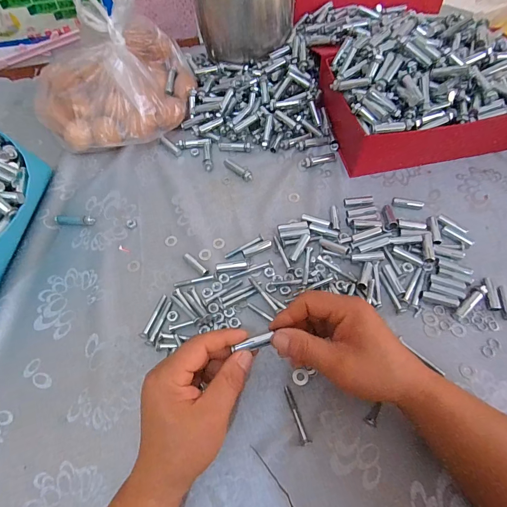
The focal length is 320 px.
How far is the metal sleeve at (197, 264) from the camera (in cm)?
41.2
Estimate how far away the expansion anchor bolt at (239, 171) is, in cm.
48.5
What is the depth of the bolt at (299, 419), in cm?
32.6
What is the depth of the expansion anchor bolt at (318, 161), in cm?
49.1
